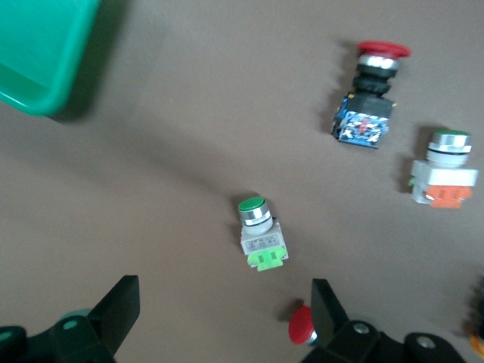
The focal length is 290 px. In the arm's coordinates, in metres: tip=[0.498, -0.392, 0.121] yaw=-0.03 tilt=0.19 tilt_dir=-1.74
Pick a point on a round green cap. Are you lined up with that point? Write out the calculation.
Round green cap: at (251, 203)
Where the gripper would land: (236, 214)
Offset right in the picture: about 0.014 m
Offset up in the picture: about 0.015 m
Picture right, in the arm's axes = (cos(yaw), sin(yaw)) = (cos(-0.03), sin(-0.03)) = (1.000, -0.030)
Picture up, in the arm's axes = (-sin(yaw), cos(yaw)) = (0.030, 1.000)
Move = offset right * picture right + offset up * picture up = 0.014 * (1.000, -0.030) + 0.015 * (0.030, 1.000) = (0.014, 0.015) m
Target = tip + move = (0.498, -0.392) + (0.014, 0.015) = (0.512, -0.377) m
Length of the move = sqrt(0.014^2 + 0.015^2) = 0.021 m
Lined up (within 0.02 m)? 0.021 >= 0.02, so no
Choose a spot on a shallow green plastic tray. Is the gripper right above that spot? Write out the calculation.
Shallow green plastic tray: at (44, 33)
Where the gripper would land: (236, 214)
Offset right in the picture: about -0.154 m
Offset up in the picture: about 0.161 m
Picture right, in the arm's axes = (cos(yaw), sin(yaw)) = (cos(-0.03), sin(-0.03)) = (1.000, -0.030)
Picture up, in the arm's axes = (-sin(yaw), cos(yaw)) = (0.030, 1.000)
Move = offset right * picture right + offset up * picture up = -0.154 * (1.000, -0.030) + 0.161 * (0.030, 1.000) = (-0.149, 0.166) m
Target = tip + move = (0.498, -0.392) + (-0.149, 0.166) = (0.349, -0.226) m
Length of the move = sqrt((-0.149)^2 + 0.166^2) = 0.223 m
Lined up (within 0.02 m)? 0.223 >= 0.02, so no
